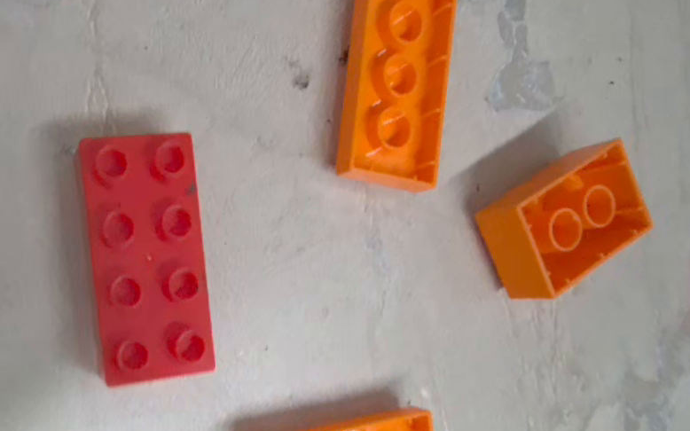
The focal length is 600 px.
### What's the depth to the spot at pixel (602, 162)? A rough figure will do.
233 millimetres

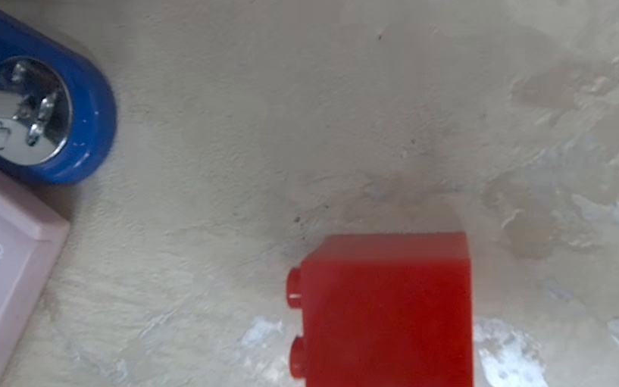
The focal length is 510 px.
### What's the depth to the spot at pixel (151, 107)? A rough figure will do.
157 millimetres

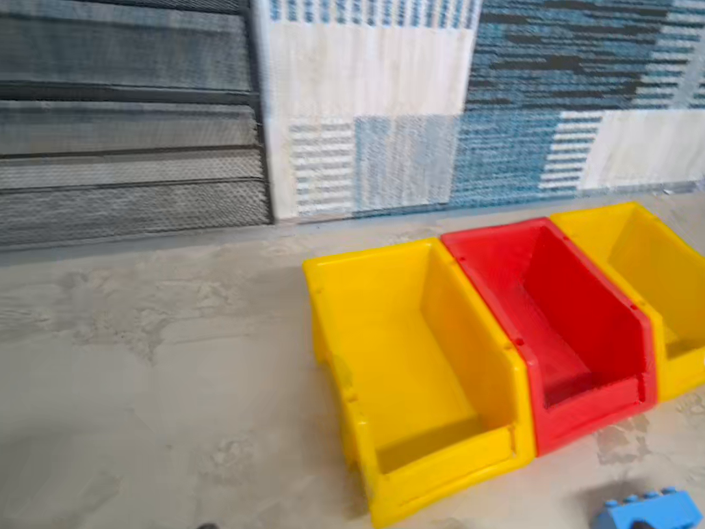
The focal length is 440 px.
### What's the depth to the spot at pixel (574, 292)? A rough figure will do.
367 millimetres

